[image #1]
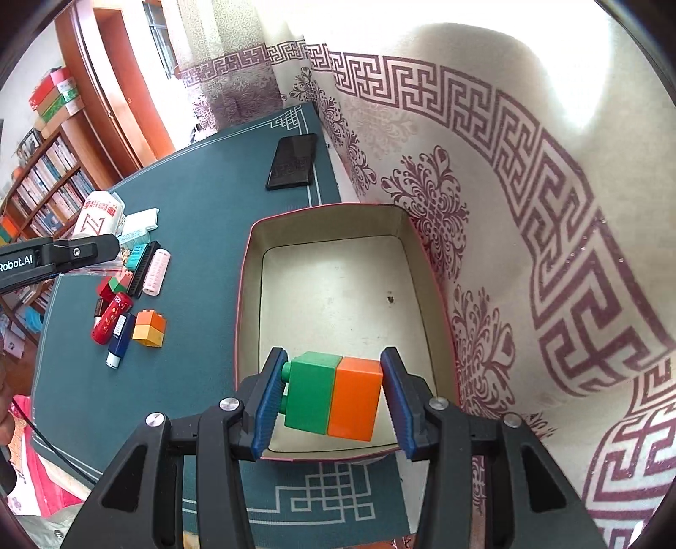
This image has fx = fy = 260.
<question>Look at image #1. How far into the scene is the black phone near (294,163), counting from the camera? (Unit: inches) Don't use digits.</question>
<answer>sixteen inches</answer>
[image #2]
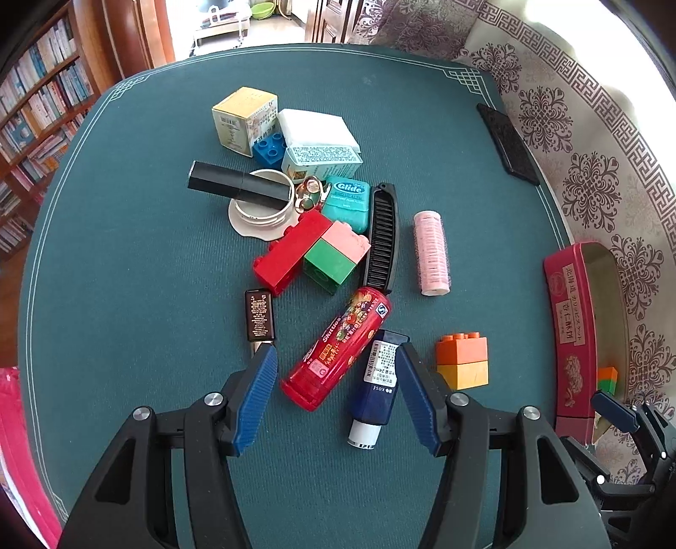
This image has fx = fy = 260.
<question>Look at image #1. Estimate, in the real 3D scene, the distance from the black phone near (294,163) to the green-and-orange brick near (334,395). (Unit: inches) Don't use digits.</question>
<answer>sixteen inches</answer>
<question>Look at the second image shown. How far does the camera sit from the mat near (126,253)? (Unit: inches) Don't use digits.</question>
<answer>seven inches</answer>
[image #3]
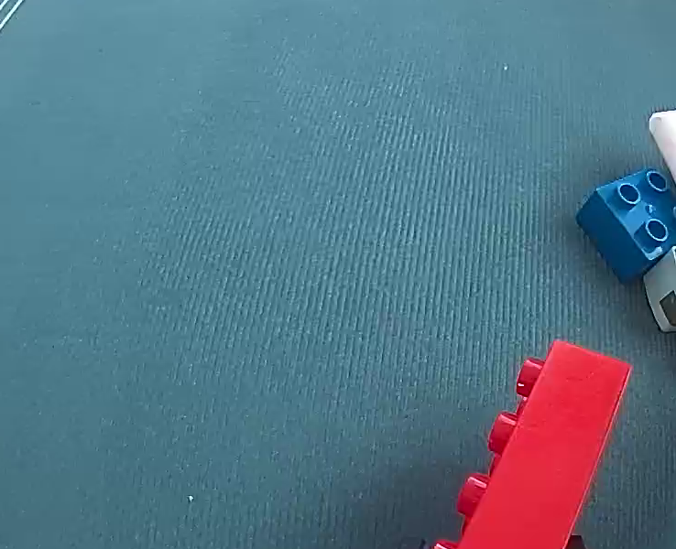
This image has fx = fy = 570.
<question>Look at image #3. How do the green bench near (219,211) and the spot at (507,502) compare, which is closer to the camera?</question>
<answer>the spot at (507,502)</answer>
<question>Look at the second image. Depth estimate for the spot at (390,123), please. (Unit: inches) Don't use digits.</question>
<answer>ten inches</answer>
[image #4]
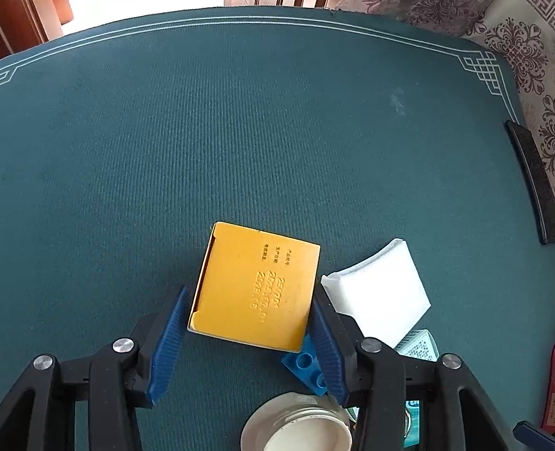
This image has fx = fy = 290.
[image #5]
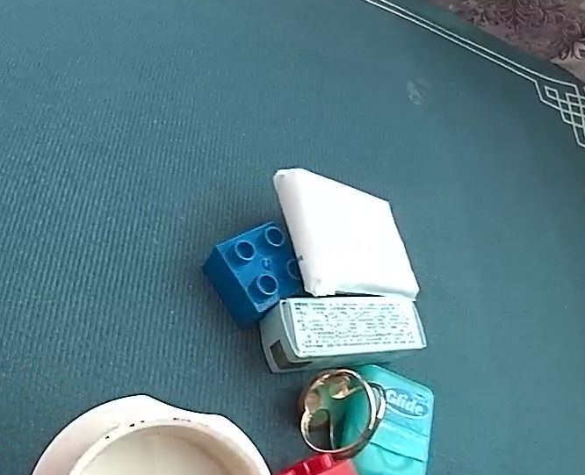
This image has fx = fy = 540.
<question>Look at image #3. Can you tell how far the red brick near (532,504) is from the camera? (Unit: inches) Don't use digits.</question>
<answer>four inches</answer>
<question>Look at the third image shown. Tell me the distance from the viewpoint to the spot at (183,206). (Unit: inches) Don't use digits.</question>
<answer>eight inches</answer>
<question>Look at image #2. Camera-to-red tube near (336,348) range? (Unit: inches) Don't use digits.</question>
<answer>six inches</answer>
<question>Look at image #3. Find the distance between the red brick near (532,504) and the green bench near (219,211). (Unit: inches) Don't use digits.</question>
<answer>five inches</answer>
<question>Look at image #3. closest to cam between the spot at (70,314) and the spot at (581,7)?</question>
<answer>the spot at (70,314)</answer>
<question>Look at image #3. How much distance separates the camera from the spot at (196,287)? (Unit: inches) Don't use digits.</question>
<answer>seven inches</answer>
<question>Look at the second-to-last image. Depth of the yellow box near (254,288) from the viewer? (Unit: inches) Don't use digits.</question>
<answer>four inches</answer>
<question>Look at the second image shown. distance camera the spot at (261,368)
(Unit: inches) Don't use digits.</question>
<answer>four inches</answer>
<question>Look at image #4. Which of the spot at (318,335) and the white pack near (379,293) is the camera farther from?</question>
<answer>the white pack near (379,293)</answer>
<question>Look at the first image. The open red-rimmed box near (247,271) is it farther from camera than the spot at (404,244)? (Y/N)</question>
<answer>N</answer>
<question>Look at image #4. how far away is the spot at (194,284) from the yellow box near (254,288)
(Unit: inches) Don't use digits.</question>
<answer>two inches</answer>
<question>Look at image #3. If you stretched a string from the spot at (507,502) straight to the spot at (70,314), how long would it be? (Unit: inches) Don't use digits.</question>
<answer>six inches</answer>
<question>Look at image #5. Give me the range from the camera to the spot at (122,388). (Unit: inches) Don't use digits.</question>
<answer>seven inches</answer>
